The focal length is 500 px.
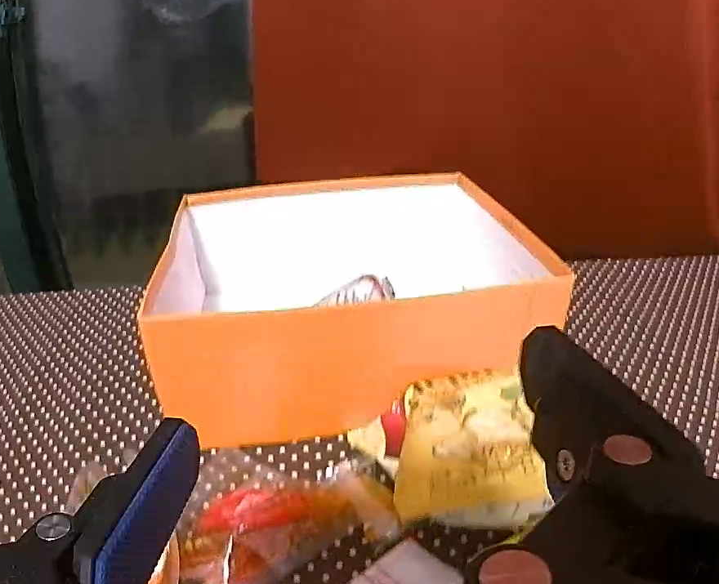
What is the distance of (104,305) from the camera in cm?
49.9

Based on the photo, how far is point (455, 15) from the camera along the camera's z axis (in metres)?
0.412

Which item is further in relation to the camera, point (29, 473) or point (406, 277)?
point (406, 277)

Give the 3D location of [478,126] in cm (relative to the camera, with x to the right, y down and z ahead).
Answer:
(11.9, -16.6, 47.6)

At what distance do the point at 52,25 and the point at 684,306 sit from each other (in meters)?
0.884

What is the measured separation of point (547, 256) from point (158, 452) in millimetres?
311

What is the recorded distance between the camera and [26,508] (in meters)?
0.269

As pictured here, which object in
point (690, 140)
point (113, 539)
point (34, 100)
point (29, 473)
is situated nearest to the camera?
point (113, 539)

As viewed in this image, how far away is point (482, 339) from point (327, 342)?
100mm

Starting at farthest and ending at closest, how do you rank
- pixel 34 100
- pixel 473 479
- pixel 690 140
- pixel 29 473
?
pixel 34 100 → pixel 690 140 → pixel 29 473 → pixel 473 479

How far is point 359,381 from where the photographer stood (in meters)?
0.316

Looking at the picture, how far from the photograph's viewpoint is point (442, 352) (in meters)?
0.314

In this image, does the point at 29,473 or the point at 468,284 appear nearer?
the point at 29,473

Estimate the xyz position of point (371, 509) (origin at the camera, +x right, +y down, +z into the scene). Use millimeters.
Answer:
(6, 125, 272)

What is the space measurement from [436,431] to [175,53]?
23.11 inches

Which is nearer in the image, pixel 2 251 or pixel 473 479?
pixel 473 479

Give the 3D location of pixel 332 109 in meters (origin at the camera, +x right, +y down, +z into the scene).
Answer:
(-0.026, -0.173, 0.455)

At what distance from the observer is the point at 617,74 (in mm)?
448

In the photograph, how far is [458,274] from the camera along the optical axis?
516 mm

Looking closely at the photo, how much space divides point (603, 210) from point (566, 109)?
13.6 cm

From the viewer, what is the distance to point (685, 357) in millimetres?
405

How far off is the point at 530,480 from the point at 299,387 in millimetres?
155

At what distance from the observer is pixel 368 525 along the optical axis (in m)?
0.268
